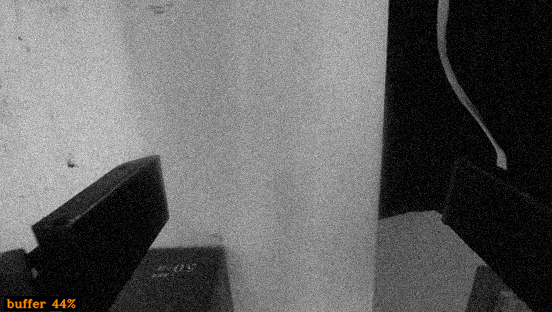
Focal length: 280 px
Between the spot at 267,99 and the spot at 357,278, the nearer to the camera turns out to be the spot at 267,99.
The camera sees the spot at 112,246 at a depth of 7 centimeters.
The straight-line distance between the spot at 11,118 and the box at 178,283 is 18 centimeters.
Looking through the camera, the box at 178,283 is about 22 centimeters away.
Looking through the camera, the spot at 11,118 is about 22 centimeters away.
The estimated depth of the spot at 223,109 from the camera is 22 centimeters.
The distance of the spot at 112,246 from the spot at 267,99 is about 17 centimeters.
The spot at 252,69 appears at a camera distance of 21 centimeters.
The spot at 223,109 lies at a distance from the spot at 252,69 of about 4 centimeters.
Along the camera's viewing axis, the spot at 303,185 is 24 centimeters out.
